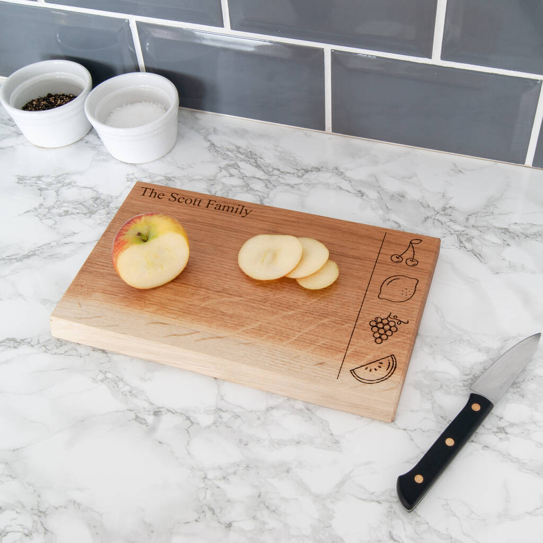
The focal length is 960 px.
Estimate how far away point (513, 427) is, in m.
0.74
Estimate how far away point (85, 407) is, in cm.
77.1
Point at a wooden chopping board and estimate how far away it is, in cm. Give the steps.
Pixel: (259, 310)
Opposite edges: (72, 283), (420, 321)
Apparent size = sqrt((420 - 72)**2 + (321 - 283)**2) = 350 px
Real size ~ 28.8 cm
Depth = focal length * real size / apparent size = 960 * 28.8 / 350 = 79.0 cm
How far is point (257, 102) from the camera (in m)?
0.96
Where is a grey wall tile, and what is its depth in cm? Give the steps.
Pixel: (432, 106)
Opposite edges: (332, 88), (532, 121)
Apparent size = sqrt((532 - 332)**2 + (121 - 88)**2) = 203 px
Real size ~ 18.7 cm
Depth = focal length * real size / apparent size = 960 * 18.7 / 203 = 88.4 cm
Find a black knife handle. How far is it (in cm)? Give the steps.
Pixel: (441, 452)
Opposite edges: (401, 503), (484, 398)
Apparent size = sqrt((484 - 401)**2 + (503 - 398)**2) = 134 px
Real size ~ 10.0 cm
Depth = focal length * real size / apparent size = 960 * 10.0 / 134 = 71.6 cm
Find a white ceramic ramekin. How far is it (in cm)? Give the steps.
Pixel: (141, 134)
Opposite edges: (110, 79), (161, 155)
Apparent size = sqrt((161 - 110)**2 + (155 - 79)**2) = 92 px
Real size ~ 9.0 cm
Depth = focal length * real size / apparent size = 960 * 9.0 / 92 = 93.9 cm
